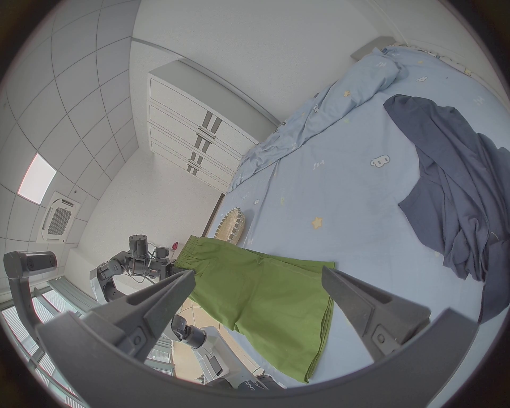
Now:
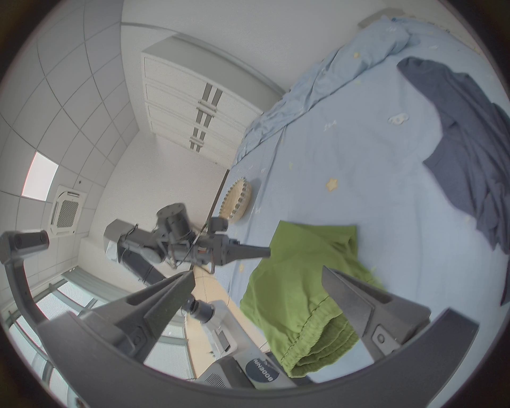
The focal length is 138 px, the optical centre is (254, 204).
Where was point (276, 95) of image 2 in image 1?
[271, 125]
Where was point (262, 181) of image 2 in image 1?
[255, 213]
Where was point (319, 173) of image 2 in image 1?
[306, 211]
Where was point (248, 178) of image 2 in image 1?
[242, 208]
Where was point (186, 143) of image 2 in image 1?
[183, 165]
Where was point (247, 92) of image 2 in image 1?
[245, 123]
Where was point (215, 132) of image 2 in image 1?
[212, 157]
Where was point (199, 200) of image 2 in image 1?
[191, 224]
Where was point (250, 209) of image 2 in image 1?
[243, 240]
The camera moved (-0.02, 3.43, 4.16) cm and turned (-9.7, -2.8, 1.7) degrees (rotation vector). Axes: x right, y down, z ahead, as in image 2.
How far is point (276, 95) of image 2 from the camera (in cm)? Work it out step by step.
Match in image 1: (271, 125)
Lens distortion: too large to triangulate
Estimated depth ≈ 138.8 cm
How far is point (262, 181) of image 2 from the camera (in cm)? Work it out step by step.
Match in image 1: (255, 213)
Lens distortion: small
Without the rotation = (255, 213) rotated by (9.7, 2.8, -1.7) degrees = (262, 189)
Disparity in y = 189 − 181 = 8 px, too small to triangulate
Estimated depth ≈ 64.9 cm
